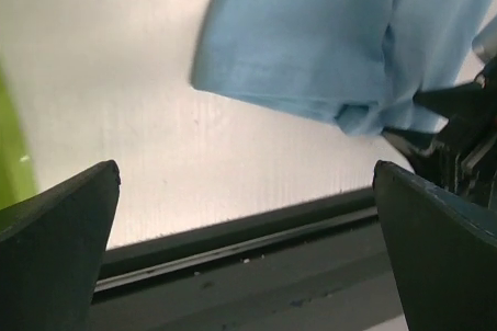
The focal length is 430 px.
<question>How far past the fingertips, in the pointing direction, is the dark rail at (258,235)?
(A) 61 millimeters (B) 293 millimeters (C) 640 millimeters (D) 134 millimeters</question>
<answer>(A)</answer>
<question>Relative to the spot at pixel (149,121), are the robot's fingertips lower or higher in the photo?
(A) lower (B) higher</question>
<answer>(A)</answer>
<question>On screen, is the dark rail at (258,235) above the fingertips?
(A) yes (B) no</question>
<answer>(B)</answer>
